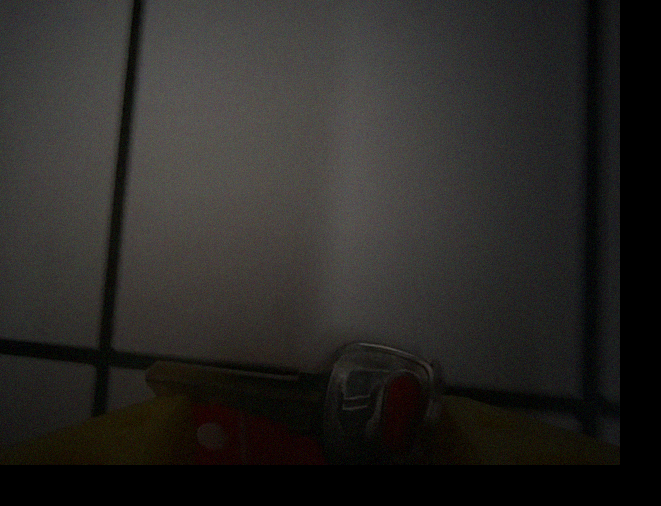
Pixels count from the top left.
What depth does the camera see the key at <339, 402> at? roughly 94 mm
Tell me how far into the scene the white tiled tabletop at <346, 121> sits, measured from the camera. roughly 106 mm
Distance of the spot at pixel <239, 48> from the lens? roughly 113 mm
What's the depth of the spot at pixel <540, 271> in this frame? roughly 95 mm
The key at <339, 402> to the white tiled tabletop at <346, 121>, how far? roughly 57 mm
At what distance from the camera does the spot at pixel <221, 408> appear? roughly 98 mm
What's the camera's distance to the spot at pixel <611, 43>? roughly 97 mm
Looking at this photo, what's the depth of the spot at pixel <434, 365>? roughly 96 mm
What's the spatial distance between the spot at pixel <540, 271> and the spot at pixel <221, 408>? roughly 67 mm
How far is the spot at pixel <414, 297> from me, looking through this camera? roughly 100 mm
